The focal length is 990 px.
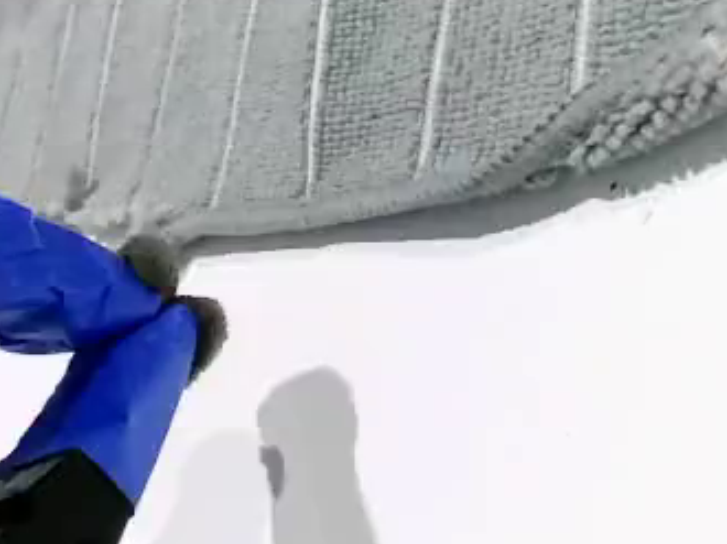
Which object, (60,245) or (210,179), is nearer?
(60,245)

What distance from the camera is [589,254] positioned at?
130 mm

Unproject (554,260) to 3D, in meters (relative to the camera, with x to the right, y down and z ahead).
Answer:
(0.025, -0.002, 0.133)

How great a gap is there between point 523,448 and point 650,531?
18 mm

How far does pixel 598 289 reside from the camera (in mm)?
128

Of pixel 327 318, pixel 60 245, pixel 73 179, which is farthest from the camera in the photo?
pixel 73 179

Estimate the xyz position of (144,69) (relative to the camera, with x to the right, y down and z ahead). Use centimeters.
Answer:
(-4.7, -4.3, 20.8)

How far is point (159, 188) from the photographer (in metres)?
0.19

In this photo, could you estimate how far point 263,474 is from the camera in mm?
159

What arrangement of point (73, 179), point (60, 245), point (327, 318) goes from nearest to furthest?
point (60, 245)
point (327, 318)
point (73, 179)

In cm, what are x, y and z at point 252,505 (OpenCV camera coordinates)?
(-1.8, 3.7, 15.9)

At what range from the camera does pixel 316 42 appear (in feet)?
0.55

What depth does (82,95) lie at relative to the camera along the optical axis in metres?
0.23

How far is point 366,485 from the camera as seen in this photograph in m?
0.14

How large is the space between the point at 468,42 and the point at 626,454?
0.200 feet

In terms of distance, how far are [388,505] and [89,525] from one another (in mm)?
57

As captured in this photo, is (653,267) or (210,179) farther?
(210,179)

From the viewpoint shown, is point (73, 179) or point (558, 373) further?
point (73, 179)

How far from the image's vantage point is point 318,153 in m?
0.16

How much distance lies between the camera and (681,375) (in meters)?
0.12

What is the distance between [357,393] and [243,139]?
0.176ft

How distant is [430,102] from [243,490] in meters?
0.07

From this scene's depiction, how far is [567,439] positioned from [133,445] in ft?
0.17
